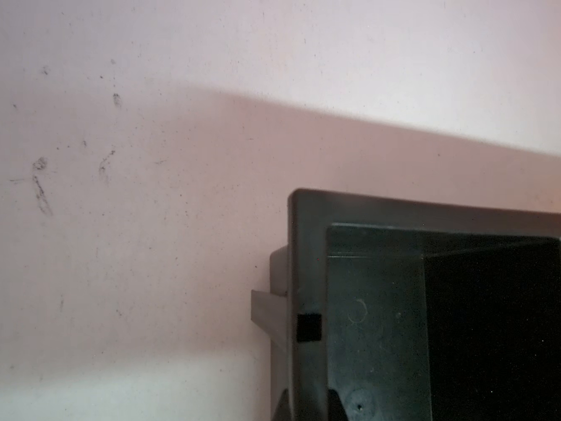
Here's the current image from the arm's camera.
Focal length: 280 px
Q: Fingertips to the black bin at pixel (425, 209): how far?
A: 7.7 cm.
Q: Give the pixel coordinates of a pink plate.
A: Not in this picture.
